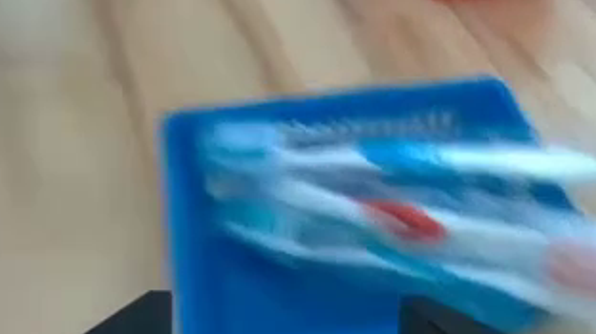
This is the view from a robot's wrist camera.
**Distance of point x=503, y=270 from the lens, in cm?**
21.6 centimetres or so.

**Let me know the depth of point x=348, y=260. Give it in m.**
Point x=348, y=260 sits about 0.244 metres away.

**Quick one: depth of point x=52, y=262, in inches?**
Roughly 10.9 inches.

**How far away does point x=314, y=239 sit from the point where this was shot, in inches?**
Point x=314, y=239 sits about 10.0 inches away.

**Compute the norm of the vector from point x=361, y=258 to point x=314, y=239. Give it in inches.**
Best guess: 0.9 inches.

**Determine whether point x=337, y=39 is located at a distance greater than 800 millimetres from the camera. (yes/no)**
no

